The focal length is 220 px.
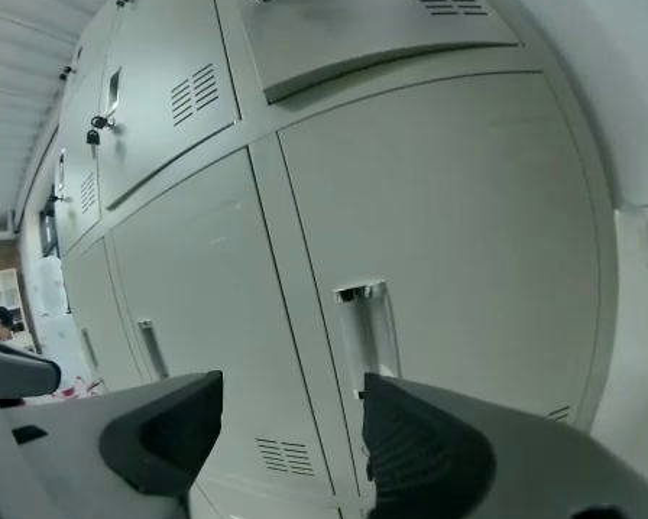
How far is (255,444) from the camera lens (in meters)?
0.215

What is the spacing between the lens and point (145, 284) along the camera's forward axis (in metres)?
0.228

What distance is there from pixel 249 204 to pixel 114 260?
25.4 centimetres

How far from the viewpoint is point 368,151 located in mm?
166

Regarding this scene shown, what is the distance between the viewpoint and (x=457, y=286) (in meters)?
0.161

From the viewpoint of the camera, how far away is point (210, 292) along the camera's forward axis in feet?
0.676

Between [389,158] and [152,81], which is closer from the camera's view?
[389,158]

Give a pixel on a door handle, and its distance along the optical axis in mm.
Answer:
(365,323), 177 mm

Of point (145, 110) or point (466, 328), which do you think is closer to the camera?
point (466, 328)

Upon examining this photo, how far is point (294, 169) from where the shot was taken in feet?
0.584

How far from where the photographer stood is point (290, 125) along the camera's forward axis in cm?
17.5

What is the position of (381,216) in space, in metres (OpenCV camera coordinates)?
(0.045, -0.033, 0.169)

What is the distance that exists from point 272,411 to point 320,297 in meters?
0.144

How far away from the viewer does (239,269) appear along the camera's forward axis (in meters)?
0.196

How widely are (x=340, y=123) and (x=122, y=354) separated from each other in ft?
1.517

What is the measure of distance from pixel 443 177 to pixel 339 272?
0.363ft

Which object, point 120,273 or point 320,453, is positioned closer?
point 320,453

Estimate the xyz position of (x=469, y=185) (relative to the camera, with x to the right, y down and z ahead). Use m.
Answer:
(0.113, -0.056, 0.153)
